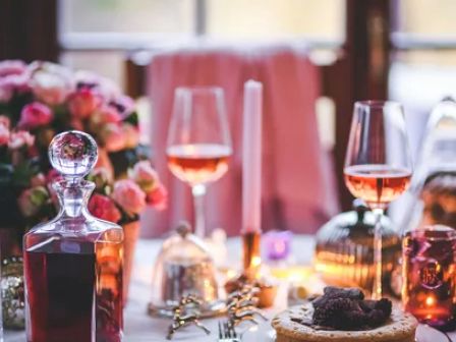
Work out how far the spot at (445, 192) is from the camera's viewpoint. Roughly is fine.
Around 75 inches.

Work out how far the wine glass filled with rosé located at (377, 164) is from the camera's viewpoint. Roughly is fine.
Around 69 inches.

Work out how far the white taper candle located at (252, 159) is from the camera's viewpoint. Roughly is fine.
Around 71 inches.

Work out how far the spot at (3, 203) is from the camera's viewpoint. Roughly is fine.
Around 68 inches.

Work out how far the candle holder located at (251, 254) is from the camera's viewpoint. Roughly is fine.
Around 71 inches.

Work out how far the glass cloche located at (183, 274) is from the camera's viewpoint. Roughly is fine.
Around 70 inches.

